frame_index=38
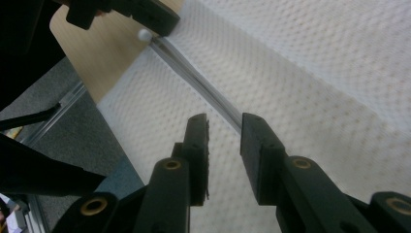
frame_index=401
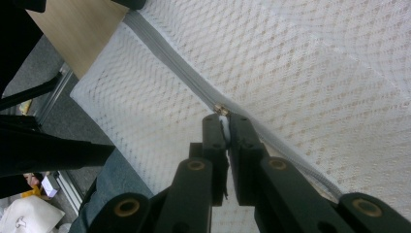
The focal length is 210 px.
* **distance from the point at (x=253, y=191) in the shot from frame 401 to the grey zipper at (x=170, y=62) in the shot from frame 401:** 124 mm.
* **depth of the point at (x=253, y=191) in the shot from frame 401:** 77 mm.
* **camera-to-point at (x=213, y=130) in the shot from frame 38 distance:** 169 mm.
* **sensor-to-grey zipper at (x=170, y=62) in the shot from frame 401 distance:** 169 mm.
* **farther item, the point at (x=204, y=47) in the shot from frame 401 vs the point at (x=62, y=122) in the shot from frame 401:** The point at (x=62, y=122) in the shot from frame 401.
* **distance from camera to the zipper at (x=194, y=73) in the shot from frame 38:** 192 mm.
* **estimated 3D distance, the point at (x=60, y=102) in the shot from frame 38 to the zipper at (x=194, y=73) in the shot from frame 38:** 1181 mm.
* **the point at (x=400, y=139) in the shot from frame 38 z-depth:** 128 mm.
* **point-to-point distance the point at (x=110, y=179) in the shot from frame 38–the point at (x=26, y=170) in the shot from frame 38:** 136 mm.
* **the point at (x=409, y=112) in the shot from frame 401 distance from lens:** 112 mm.
